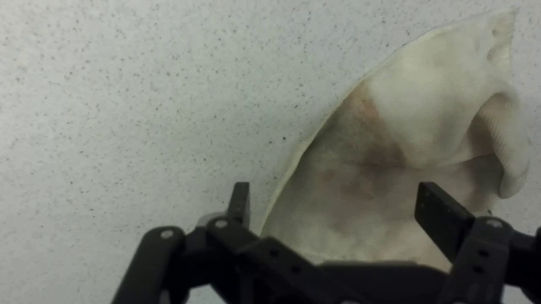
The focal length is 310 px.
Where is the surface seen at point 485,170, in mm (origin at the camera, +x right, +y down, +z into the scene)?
(187, 16, 271)

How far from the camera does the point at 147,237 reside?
4.22 inches

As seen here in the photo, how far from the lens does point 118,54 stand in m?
0.22

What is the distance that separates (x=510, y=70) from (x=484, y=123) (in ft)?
0.19

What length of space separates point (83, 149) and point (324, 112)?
19.6 cm

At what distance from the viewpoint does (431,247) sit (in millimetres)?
324

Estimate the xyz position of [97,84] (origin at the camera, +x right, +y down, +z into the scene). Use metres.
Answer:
(-0.126, -0.049, 0.225)

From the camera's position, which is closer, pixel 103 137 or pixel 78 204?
pixel 103 137

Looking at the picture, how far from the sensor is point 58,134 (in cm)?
23.8

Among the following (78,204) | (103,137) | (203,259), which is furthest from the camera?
(78,204)

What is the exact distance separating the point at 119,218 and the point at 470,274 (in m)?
0.27

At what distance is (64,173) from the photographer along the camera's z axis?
0.25 metres

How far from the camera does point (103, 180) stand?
0.854ft

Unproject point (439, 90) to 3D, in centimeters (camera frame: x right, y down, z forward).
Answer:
(13.4, -4.9, 24.6)

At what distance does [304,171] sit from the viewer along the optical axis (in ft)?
0.90

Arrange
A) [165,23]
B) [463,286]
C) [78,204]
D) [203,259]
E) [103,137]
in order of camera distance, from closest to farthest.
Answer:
[463,286]
[203,259]
[165,23]
[103,137]
[78,204]

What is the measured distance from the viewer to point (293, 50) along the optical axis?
9.02 inches

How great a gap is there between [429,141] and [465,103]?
1.53 inches

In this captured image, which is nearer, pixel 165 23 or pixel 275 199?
pixel 165 23

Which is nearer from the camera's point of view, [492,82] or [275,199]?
[492,82]

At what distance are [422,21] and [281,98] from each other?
0.12m

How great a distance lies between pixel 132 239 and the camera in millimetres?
289

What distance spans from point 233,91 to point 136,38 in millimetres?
76
